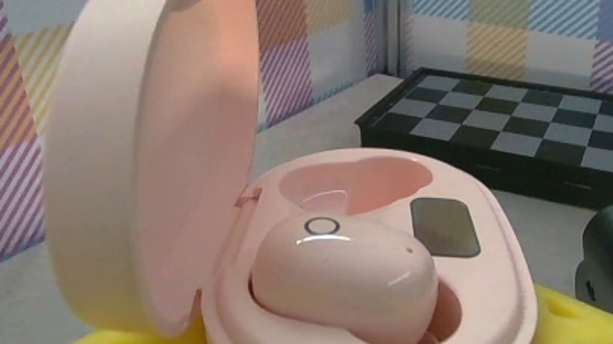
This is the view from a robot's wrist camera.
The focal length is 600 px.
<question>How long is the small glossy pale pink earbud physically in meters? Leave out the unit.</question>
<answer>0.020</answer>
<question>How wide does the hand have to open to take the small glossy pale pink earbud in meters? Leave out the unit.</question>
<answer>0.012</answer>
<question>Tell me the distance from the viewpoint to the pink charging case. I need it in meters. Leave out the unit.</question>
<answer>0.049</answer>
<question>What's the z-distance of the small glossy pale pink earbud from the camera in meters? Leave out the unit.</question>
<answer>0.062</answer>
